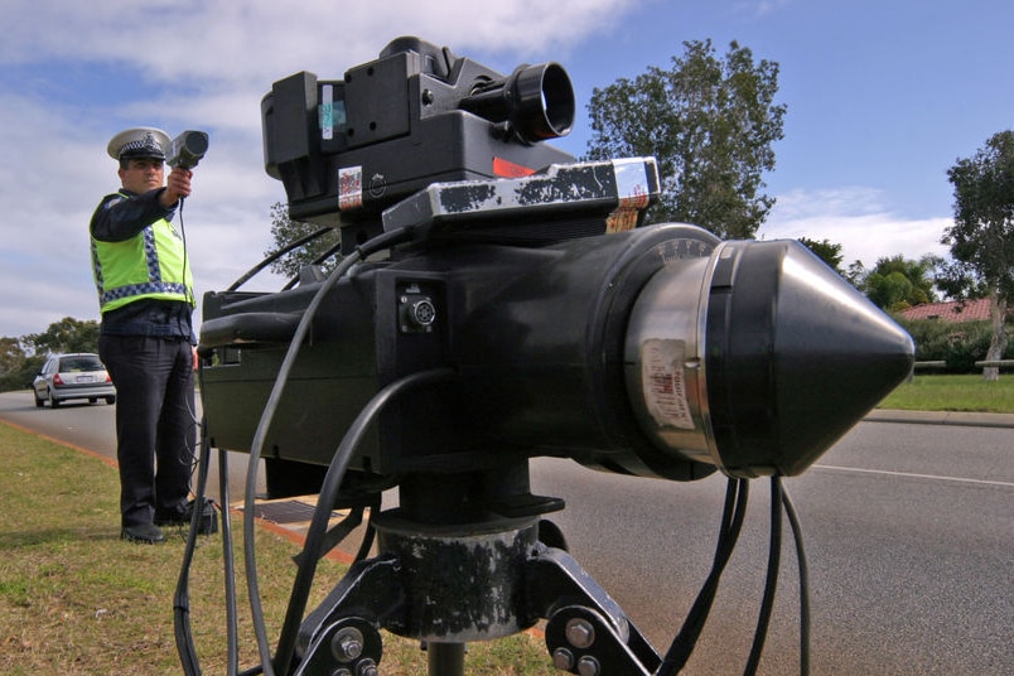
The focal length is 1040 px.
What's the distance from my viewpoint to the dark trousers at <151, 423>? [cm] 462.1 cm
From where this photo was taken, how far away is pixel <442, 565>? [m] 1.897 m
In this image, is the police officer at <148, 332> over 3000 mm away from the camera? yes
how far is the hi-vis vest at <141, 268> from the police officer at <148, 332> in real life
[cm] 28.4 cm
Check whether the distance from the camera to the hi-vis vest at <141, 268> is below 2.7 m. no
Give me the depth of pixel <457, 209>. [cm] 179.1 cm
